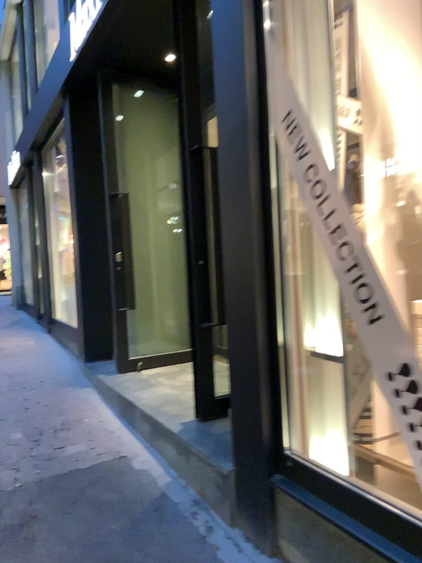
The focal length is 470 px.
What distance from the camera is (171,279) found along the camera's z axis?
4.34 m

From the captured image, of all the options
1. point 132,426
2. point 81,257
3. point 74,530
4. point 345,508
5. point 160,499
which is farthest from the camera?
point 81,257

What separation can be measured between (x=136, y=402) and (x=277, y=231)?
178 centimetres

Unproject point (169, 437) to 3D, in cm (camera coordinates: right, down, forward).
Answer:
(-23, 89, 259)

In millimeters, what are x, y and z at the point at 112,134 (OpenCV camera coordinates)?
(-843, -1215, 4035)

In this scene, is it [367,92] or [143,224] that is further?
[143,224]

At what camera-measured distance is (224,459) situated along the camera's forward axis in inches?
81.6

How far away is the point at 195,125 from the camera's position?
2.54 meters

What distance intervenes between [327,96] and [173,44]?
1060mm

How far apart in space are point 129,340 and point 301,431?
8.71 ft

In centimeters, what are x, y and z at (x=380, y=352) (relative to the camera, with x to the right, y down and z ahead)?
(50, 22, 137)

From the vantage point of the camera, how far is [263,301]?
6.16 feet

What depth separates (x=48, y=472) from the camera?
2.56 meters

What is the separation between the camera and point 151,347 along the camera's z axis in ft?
14.3

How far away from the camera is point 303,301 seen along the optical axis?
1.81 meters

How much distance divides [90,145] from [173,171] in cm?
86

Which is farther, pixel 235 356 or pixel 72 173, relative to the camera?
pixel 72 173

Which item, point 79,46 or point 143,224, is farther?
point 143,224

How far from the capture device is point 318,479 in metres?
1.62

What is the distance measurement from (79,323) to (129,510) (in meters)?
2.73

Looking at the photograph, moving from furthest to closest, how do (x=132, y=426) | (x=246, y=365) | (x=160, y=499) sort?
(x=132, y=426) → (x=160, y=499) → (x=246, y=365)

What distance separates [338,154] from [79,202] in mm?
3022

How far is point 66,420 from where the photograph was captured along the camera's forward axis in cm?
329
